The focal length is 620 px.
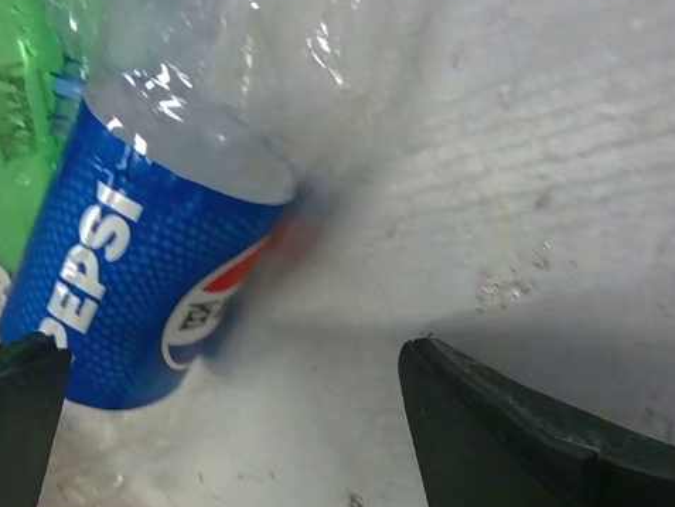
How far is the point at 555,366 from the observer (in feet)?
0.461

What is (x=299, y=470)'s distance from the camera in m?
0.183

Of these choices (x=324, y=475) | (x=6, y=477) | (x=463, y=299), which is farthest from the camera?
(x=324, y=475)

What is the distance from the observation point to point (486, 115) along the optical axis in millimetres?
143

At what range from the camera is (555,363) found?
0.460 feet

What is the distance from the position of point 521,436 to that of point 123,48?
136mm

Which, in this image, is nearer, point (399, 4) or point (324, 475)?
point (399, 4)

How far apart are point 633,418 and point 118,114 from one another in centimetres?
12.6

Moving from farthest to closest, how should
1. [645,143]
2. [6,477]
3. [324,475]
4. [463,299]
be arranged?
[324,475] → [463,299] → [645,143] → [6,477]

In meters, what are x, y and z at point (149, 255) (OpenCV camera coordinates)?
(-0.044, 0.000, 0.140)

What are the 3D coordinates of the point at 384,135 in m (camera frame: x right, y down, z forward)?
(0.011, -0.029, 0.158)

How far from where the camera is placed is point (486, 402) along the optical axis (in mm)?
105

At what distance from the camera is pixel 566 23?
5.23 inches

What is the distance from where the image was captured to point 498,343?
0.482 ft

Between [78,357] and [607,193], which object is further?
[78,357]

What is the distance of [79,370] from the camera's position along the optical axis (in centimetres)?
15.4

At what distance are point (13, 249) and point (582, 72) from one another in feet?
0.594

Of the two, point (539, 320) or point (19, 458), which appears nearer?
point (19, 458)

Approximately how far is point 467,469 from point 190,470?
0.131m

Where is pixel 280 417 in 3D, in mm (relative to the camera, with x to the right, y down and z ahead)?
(-18, 50, 186)

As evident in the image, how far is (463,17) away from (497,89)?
0.061 feet

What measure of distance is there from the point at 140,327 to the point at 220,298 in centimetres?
2.2

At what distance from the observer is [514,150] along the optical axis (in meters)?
0.141
